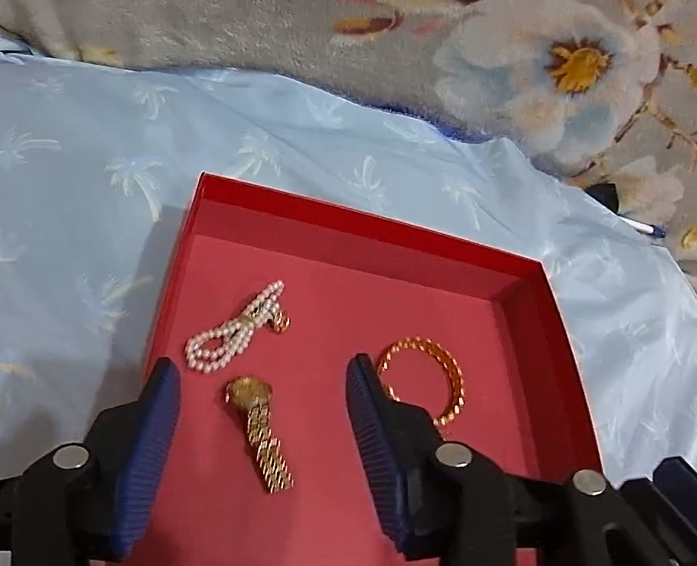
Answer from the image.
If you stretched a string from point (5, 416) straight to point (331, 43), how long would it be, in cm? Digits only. 36.1
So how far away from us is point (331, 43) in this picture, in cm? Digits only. 36.2
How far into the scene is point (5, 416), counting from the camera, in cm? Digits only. 16.8
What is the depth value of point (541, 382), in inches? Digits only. 11.5
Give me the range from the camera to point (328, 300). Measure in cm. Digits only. 28.8
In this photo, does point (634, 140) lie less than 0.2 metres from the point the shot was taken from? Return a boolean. false
